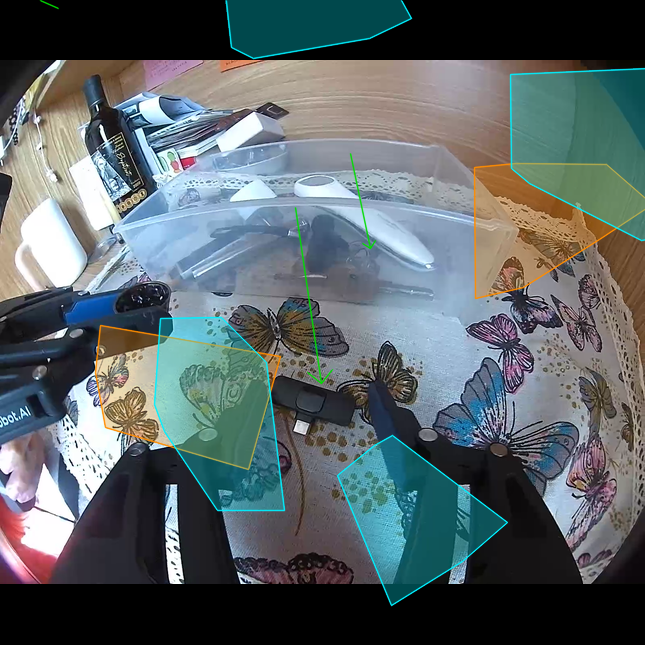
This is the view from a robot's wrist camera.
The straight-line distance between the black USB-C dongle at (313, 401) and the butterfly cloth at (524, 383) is 12.9 cm.
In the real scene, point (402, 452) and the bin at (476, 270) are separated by 9.9 cm, point to point.
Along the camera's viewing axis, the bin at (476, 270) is 11.0 cm out.
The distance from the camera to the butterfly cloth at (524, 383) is 11.0 cm.
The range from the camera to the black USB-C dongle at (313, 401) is 11.5 cm.
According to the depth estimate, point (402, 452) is 6.9 cm from the camera.
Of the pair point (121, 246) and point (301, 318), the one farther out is point (121, 246).
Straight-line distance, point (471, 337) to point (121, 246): 44.3 cm.
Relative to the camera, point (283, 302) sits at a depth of 16.3 cm.
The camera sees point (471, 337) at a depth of 13.4 cm.
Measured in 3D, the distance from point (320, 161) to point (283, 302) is 17.1 cm.
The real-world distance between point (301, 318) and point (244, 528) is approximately 12.3 cm.
